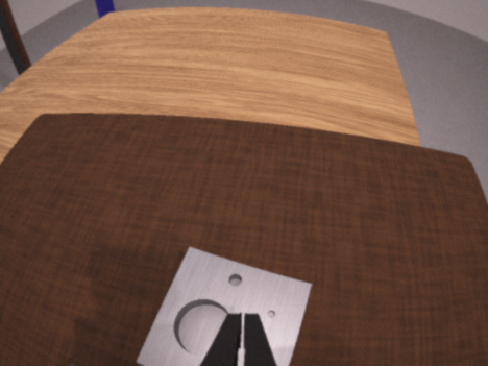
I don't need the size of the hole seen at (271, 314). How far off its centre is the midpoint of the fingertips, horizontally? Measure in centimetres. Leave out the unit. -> 1.7
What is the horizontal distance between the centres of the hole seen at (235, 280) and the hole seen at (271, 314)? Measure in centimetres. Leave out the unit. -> 2.8
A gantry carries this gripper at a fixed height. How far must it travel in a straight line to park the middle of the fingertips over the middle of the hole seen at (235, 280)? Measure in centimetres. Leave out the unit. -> 2.9
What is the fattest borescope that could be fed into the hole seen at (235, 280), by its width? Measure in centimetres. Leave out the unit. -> 0.8
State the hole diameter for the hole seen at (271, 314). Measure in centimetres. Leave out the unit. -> 0.4
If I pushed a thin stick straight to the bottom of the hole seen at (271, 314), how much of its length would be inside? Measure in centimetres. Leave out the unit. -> 0.3
